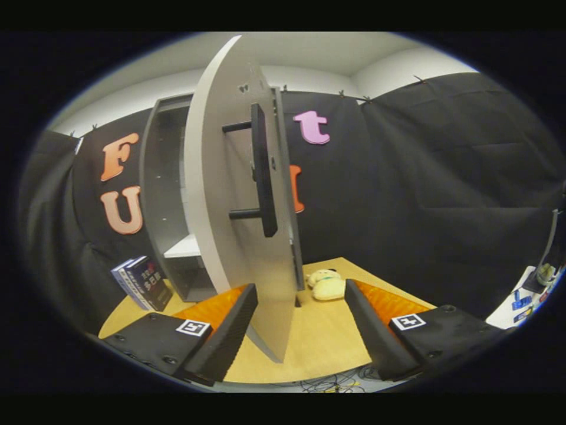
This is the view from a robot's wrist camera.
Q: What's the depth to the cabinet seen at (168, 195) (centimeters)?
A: ~61.7cm
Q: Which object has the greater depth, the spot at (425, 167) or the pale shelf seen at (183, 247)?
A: The spot at (425, 167)
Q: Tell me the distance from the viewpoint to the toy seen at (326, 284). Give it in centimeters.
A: ~64.8cm
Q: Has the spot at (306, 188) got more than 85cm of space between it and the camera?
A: Yes
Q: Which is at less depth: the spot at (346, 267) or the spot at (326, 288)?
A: The spot at (326, 288)
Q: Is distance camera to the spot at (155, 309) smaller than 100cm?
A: Yes
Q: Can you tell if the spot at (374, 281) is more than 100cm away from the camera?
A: No
